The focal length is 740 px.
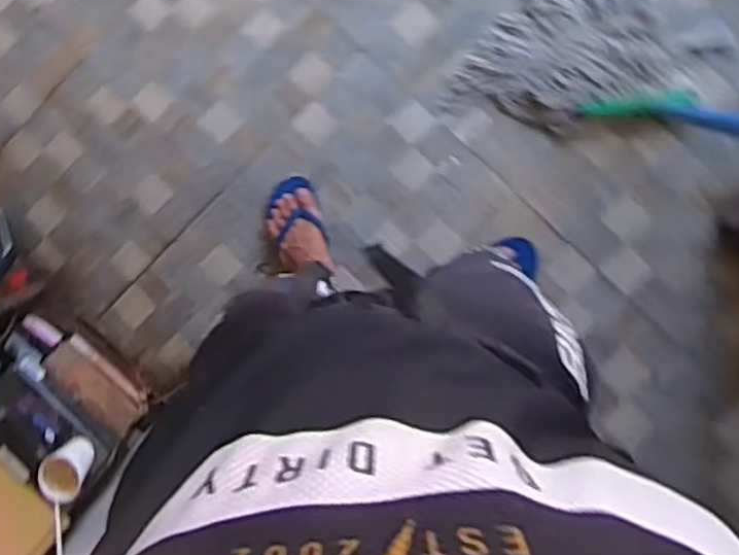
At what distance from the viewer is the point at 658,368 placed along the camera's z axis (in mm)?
1532

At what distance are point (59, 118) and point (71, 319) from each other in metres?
0.406

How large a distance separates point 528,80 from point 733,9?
0.366m

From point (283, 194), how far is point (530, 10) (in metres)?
0.565

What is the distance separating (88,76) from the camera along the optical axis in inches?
53.37

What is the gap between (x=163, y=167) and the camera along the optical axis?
54.95 inches

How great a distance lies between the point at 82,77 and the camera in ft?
4.452

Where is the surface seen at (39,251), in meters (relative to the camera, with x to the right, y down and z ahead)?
(-0.670, -0.047, 1.414)

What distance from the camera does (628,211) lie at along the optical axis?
1.461 meters

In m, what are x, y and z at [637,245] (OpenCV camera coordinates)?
(0.461, -0.076, 1.481)

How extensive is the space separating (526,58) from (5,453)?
1.115 m

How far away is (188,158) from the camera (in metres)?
1.399

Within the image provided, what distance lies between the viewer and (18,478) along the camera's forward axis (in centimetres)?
113.1

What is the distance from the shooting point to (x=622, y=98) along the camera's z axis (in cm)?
134.1

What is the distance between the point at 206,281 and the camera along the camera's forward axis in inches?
56.59

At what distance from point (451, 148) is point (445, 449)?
3.607ft

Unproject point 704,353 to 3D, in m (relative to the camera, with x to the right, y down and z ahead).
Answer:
(0.569, 0.111, 1.531)
